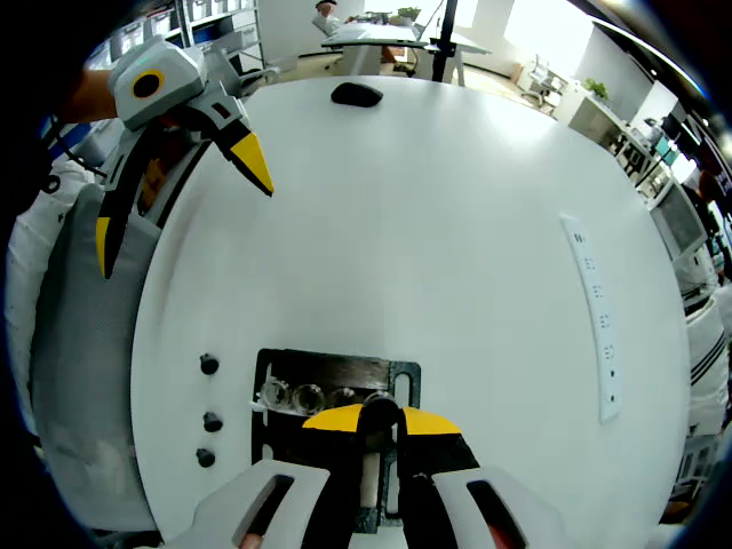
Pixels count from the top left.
### In this picture, how far from the camera is pixel (320, 324) (millimeters)?
about 205 millimeters

### Figure out whether pixel (502, 440) or pixel (176, 212) is nearer the camera.
pixel (502, 440)

### Depth of pixel (413, 241) from the viewer (millimeters)?
about 239 millimeters

